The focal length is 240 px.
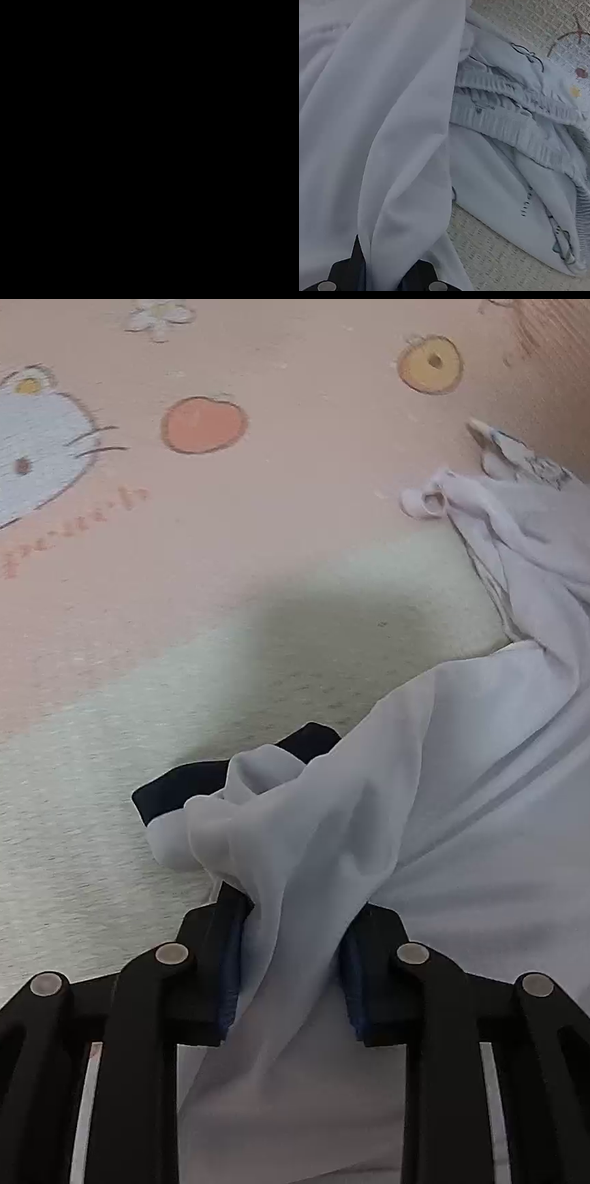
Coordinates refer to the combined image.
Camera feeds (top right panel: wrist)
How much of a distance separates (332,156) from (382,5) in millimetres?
97

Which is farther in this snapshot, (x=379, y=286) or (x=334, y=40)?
(x=334, y=40)

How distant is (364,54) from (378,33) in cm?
1.6

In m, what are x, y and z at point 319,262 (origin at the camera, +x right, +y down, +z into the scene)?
(-0.065, 0.063, 0.104)

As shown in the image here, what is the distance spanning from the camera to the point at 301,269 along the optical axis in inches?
4.01

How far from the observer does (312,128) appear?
120mm

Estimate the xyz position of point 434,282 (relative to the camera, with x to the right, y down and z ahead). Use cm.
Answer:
(-0.2, 4.9, 7.5)

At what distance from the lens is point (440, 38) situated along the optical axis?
121mm

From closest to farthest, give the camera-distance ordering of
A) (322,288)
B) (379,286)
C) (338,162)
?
(322,288) → (379,286) → (338,162)

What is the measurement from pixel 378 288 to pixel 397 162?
0.056 metres

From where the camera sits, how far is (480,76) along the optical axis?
139 millimetres

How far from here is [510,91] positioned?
0.451 feet

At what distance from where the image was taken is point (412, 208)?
9.7cm

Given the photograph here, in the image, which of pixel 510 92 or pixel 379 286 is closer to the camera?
pixel 379 286

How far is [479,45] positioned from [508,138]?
6.5cm

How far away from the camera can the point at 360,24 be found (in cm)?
12.4

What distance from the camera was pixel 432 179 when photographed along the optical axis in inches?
4.18

